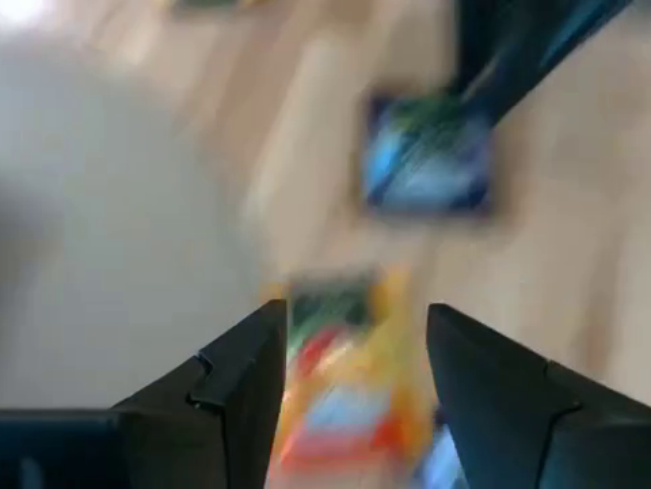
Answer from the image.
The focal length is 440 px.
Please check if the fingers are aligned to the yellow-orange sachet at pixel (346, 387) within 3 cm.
No
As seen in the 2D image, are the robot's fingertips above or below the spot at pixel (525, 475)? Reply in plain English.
The robot's fingertips appear above the spot at pixel (525, 475) in the 2D image.
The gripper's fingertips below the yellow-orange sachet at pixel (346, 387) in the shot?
No.
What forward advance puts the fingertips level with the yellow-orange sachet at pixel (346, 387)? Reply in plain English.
Along the tool axis, the yellow-orange sachet at pixel (346, 387) sits beyond the tool tip by 0.057 m.
